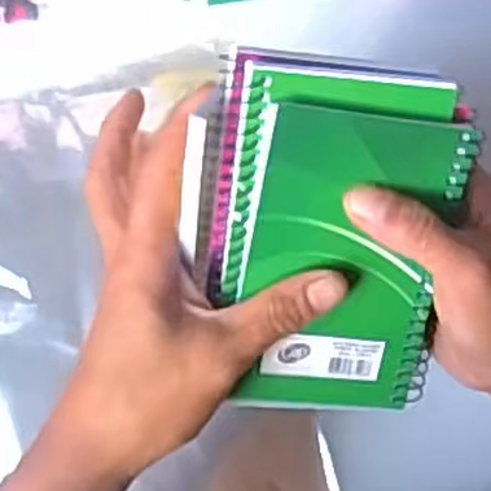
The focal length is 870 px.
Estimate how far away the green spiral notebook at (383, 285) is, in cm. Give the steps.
Edge pixels: (379, 113), (318, 410)
True span: about 12.2 cm
Span in the image = sqrt((379 - 318)^2 + (410 - 113)^2) = 303 px
Depth = focal length * true span / span in the image = 870 * 12.2 / 303 = 35.0 cm
